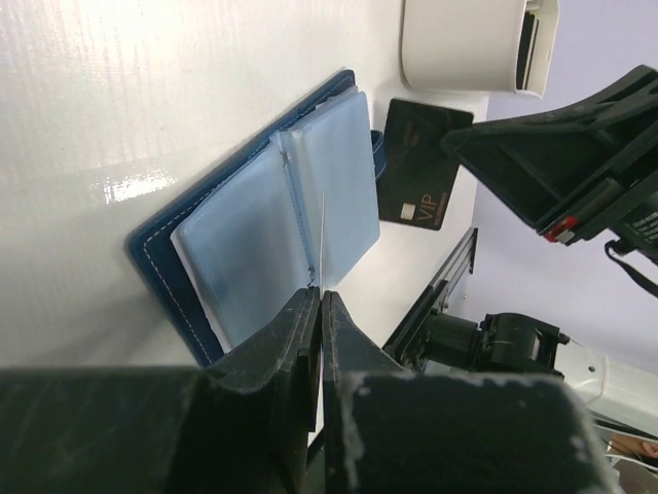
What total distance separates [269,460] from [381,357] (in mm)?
31

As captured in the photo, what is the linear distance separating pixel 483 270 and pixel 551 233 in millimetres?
568

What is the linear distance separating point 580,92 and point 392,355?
520 mm

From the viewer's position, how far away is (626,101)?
0.221 meters

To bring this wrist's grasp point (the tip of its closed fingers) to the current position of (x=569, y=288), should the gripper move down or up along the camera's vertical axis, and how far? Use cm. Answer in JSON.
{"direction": "down", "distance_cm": 5.5}

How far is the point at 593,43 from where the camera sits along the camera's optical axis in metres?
0.583

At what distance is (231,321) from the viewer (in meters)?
0.177

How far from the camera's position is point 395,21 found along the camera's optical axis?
266mm

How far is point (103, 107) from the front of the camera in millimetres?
113

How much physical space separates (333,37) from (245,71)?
0.073 metres

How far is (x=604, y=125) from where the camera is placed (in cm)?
21.7

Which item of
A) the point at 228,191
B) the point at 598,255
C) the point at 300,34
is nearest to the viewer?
the point at 228,191

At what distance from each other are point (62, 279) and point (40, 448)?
101mm

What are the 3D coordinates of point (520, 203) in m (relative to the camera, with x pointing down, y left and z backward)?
(-0.030, -0.124, -0.258)

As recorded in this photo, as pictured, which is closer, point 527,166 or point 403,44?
point 527,166

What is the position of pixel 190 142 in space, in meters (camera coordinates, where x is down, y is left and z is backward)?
(-0.038, 0.050, -0.143)

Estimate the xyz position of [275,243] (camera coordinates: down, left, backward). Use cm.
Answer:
(-0.3, 2.6, -19.0)

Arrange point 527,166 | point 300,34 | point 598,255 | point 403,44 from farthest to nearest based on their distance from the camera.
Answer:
point 598,255, point 403,44, point 527,166, point 300,34

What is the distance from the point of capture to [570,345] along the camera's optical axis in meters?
0.441

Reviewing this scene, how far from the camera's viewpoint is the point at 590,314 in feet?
2.355

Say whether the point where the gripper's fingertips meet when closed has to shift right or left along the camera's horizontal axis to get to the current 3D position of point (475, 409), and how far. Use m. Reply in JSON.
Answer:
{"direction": "right", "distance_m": 0.016}

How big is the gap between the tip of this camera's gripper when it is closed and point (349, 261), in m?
0.093

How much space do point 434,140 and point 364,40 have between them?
77 millimetres

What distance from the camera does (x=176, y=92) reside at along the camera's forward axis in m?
0.133

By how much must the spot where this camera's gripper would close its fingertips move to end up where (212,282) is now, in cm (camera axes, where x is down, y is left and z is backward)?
(-0.3, 4.2, -1.0)

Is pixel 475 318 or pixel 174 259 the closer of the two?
pixel 174 259
